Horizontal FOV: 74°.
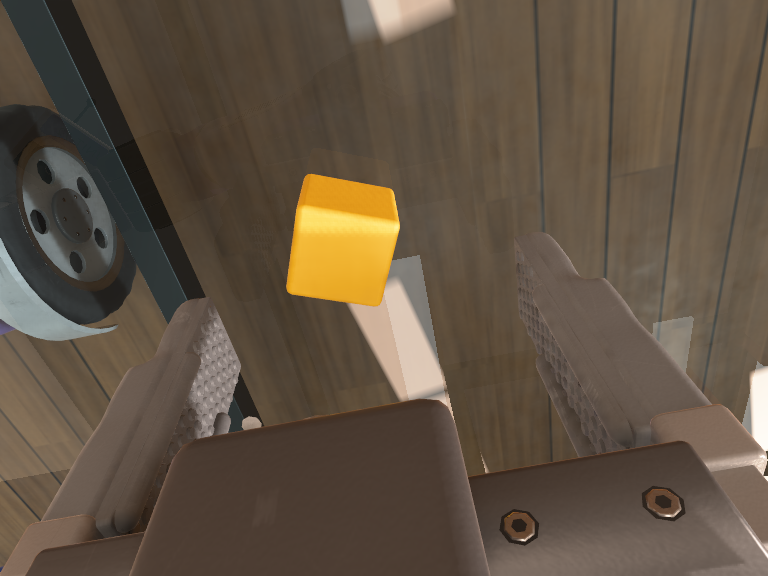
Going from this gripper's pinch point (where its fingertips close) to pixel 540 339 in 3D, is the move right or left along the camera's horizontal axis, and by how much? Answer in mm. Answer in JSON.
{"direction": "right", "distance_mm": 46}

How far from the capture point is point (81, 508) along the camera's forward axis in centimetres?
9.2

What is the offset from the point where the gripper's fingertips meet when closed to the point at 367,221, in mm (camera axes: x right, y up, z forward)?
(0, 23, -23)

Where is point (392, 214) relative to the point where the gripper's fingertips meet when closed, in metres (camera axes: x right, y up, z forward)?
(0.007, 0.025, -0.018)

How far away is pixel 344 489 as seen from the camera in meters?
0.05

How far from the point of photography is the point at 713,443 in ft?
0.25

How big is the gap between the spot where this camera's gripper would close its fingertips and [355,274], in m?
0.02

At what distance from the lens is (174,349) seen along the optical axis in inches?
5.19

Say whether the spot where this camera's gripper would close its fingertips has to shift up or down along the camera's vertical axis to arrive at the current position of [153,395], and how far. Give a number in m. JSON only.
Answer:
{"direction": "down", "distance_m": 0.020}

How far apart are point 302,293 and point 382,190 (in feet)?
0.13

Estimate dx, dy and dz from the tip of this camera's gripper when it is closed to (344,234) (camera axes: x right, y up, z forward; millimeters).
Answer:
(-6, 19, -21)

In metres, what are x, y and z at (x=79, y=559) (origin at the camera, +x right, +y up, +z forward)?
(-0.043, -0.038, 0.072)

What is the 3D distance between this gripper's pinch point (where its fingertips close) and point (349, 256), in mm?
23

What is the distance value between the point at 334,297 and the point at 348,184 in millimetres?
35

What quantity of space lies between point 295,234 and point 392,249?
1.05 inches

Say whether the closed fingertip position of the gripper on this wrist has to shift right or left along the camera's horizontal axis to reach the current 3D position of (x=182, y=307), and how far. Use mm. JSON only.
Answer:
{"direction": "left", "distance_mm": 54}

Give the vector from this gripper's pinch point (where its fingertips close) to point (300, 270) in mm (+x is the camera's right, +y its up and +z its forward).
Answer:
(-19, 10, -16)

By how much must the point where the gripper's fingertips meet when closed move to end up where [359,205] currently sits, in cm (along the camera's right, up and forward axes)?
(-0.2, 2.8, -1.7)

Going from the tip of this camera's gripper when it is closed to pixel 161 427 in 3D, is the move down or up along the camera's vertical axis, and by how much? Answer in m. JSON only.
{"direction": "down", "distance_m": 0.025}

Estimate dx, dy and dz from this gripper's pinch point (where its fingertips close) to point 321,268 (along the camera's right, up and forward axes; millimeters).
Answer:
(-13, 11, -16)
